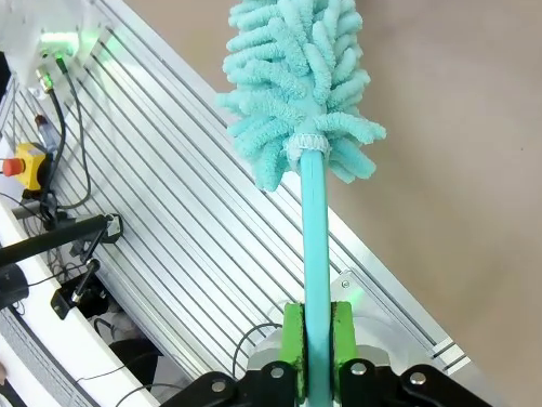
Pixel x=259, y=136 — depth (m)?
=> 0.154 meters
How much further from the camera does pixel x=406, y=33 appear to be than pixel x=275, y=116 (m)?
=> 0.172 meters
Guess how far the duster at x=295, y=62 is from the lens. Use m.
=> 0.152 meters
